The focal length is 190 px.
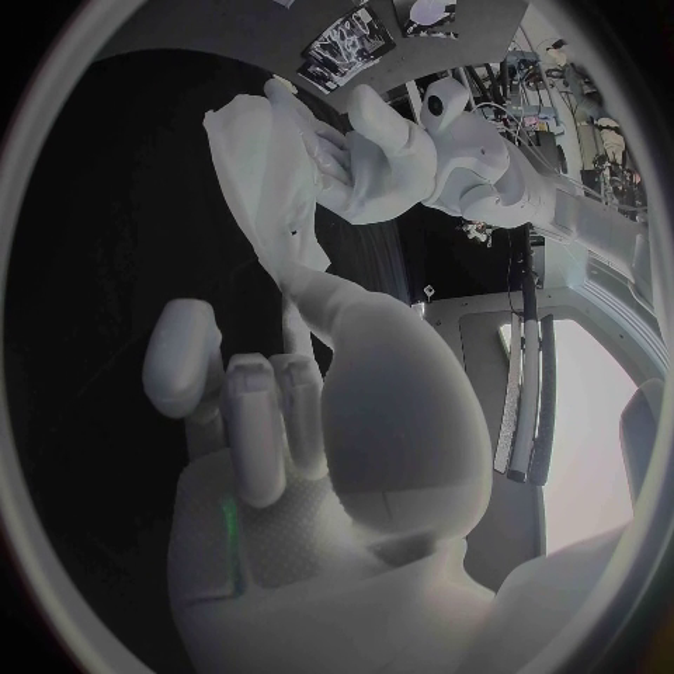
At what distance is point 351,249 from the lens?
126.4 centimetres

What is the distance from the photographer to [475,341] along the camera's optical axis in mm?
1777

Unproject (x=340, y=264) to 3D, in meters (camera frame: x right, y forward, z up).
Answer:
(0.054, 1.126, 0.354)

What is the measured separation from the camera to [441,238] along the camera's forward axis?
2.333m

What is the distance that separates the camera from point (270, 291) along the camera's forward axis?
0.674 m

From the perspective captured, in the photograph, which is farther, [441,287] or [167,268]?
[441,287]

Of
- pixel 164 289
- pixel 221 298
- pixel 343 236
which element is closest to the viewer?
pixel 164 289

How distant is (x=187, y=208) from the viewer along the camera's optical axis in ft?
1.309

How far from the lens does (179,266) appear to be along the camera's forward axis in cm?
39.5

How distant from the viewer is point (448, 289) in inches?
101.55

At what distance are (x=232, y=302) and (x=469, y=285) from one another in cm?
313.0

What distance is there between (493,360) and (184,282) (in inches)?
91.93

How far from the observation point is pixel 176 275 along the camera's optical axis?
0.389m

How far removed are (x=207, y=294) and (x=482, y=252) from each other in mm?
3195

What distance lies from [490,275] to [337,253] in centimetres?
265.1

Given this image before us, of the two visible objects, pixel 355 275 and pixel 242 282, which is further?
pixel 355 275

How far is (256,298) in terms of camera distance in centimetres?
62.4

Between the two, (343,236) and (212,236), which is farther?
(343,236)

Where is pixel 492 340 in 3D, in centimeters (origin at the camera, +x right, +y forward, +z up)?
(181.2, 168.0, -3.8)

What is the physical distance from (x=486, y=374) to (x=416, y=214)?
6.397 feet

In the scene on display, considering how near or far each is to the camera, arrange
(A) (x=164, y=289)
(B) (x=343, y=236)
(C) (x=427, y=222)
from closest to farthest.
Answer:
(A) (x=164, y=289), (B) (x=343, y=236), (C) (x=427, y=222)

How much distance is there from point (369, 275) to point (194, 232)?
1.290 meters

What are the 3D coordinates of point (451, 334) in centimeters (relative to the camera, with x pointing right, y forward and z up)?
(144.9, 201.6, 1.4)
